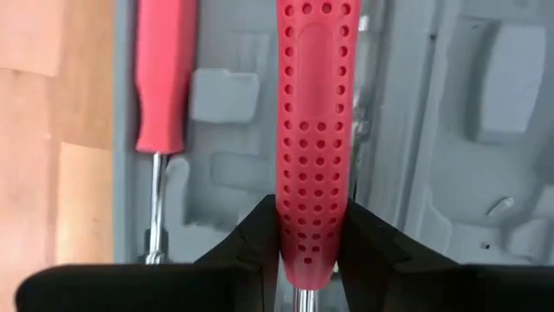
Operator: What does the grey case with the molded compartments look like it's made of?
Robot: It looks like it is made of molded plastic.
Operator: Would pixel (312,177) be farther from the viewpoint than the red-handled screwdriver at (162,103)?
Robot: no
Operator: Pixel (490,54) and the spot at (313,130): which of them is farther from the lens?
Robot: Pixel (490,54) is deeper.
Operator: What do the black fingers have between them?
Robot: A red tool handle
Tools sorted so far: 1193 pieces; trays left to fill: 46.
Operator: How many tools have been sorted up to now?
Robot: 1193 pieces
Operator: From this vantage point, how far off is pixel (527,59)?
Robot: Depth: 11.8 centimeters.
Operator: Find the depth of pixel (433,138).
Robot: I'd estimate 13.1 centimeters.
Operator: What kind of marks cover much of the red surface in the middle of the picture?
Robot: Rows of small round dots
